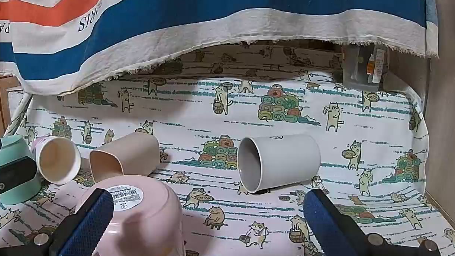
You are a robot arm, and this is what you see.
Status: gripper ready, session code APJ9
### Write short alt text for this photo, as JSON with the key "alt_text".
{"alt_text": "Several cups and a pink object with a barcode sticker on a cloth printed with cartoon animals, with a striped cloth hanging above and dark gripper fingers at the bottom."}

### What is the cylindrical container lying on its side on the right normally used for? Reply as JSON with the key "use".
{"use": "holding drinks"}

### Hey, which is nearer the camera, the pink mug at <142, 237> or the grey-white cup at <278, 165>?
pink mug

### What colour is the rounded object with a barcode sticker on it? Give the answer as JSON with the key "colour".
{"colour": "pink"}

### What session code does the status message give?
APJ9

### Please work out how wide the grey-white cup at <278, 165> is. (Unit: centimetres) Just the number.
7.3

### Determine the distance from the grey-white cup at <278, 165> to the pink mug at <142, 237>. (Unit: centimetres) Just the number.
21.5

